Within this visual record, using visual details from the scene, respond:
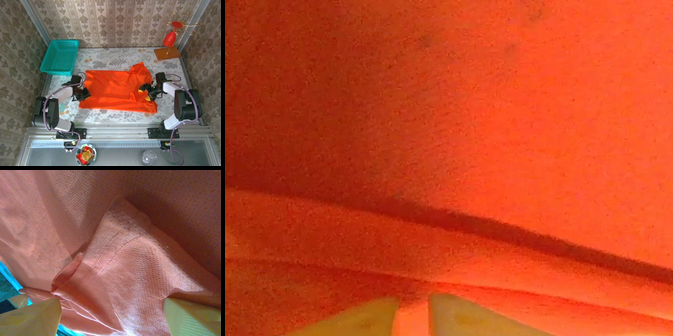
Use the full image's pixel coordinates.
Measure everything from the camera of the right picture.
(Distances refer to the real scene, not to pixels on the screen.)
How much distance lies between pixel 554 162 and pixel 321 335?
6.4 cm

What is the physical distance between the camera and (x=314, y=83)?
0.274 ft

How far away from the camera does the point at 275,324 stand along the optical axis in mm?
89

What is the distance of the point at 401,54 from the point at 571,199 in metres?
0.054

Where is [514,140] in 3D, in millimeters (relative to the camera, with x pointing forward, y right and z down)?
(107, 14, -6)

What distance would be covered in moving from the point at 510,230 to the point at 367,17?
0.058 meters

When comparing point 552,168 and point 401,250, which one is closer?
point 401,250

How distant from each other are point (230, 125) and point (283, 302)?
1.36 inches

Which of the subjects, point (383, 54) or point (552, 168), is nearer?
point (383, 54)

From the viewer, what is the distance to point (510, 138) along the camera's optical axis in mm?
106

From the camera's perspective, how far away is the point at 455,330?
0.251ft

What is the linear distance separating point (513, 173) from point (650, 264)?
4.9 cm

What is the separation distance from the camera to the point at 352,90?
0.087 meters

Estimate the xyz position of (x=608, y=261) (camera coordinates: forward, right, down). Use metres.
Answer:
(0.123, 0.040, 0.024)

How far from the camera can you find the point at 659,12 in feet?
0.339

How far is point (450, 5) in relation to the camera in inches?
3.53

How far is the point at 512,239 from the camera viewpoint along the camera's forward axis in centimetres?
11.3

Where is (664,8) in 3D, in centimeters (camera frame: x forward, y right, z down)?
(10.3, 4.6, -3.4)

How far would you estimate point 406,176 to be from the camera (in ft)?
0.327

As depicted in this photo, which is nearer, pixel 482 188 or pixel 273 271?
pixel 273 271
